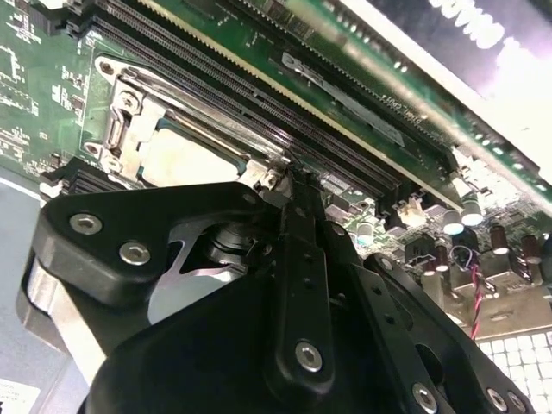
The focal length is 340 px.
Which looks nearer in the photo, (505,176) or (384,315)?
(505,176)

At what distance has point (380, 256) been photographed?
11.9 centimetres

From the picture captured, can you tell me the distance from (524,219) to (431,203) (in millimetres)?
55

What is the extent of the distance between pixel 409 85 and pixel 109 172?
174mm

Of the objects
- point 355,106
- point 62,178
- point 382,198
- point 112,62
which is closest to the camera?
point 355,106

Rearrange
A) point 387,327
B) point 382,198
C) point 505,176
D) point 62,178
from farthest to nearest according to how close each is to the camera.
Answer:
1. point 62,178
2. point 382,198
3. point 387,327
4. point 505,176

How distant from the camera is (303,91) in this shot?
91 mm

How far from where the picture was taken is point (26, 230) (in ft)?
0.654

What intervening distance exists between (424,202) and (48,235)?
12.3 cm

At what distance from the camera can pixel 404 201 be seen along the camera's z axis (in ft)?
0.456

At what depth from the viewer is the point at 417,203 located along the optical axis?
0.452ft

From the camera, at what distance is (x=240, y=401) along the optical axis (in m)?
0.056

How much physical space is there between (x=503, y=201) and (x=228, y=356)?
13.8 cm

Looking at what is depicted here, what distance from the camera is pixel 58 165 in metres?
0.192

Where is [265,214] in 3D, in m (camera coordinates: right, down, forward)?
(-0.003, 0.003, 0.114)

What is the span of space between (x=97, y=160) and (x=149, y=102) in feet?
0.221

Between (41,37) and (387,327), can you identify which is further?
(41,37)

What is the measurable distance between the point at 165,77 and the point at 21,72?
0.069 m

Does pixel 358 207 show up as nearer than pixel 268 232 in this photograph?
No

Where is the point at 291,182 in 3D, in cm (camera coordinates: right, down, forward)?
(0.7, -0.9, 13.8)

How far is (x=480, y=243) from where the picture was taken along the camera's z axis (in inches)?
6.57

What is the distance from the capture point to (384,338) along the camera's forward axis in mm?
73

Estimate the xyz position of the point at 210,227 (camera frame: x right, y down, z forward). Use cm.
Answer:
(-2.0, 0.7, 10.6)
